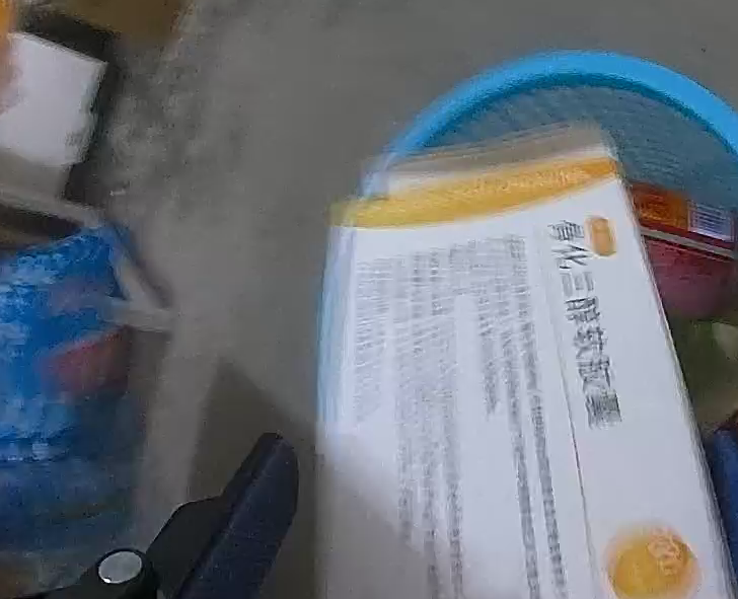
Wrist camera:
Question: For this image, determine the depth of point x=7, y=126. In millimetres, please. Answer in JSON.
Answer: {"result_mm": 1317}

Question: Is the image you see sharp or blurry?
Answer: Blurry, as if from motion

Question: camera to the white-and-yellow medicine box near x=504, y=452 distance pls
In millimetres, please. Answer in JSON.
Answer: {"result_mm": 94}

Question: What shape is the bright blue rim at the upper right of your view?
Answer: Round, like a curved ring

Question: Is point x=521, y=387 out past 40 mm from the camera? Answer in JSON.
Answer: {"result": true}

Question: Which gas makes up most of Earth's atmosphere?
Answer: Nitrogen

Question: Farther one, point x=2, y=99 or point x=571, y=63? Answer in JSON.
Answer: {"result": "point x=2, y=99"}

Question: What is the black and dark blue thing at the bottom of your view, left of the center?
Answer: It looks like one of my gripper's fingers.

